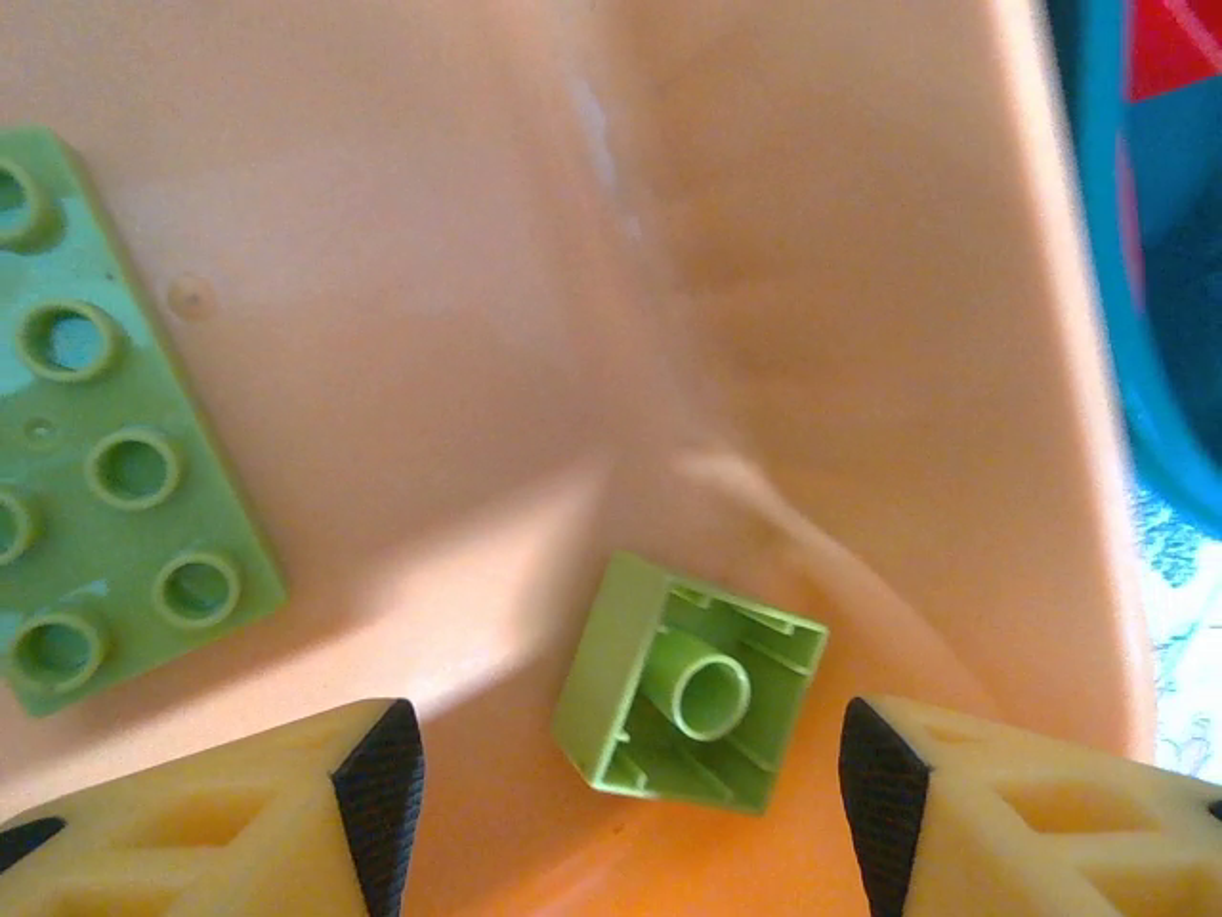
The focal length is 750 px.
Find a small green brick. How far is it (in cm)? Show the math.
Location: (692, 686)
Opposite edges: (576, 657), (791, 736)
Size in the image = √((791 - 576)² + (736 - 657)²) = 229 px
True size ≈ 3.5 cm
Distance from the camera = focal length × true size / size in the image = 750 × 3.5 / 229 = 11.5 cm
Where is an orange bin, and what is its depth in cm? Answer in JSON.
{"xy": [573, 287], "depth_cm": 11.6}
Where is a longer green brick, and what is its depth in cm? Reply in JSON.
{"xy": [107, 476], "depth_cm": 8.6}
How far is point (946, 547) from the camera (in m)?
0.100
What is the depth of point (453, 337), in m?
0.110
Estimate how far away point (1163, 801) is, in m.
0.064
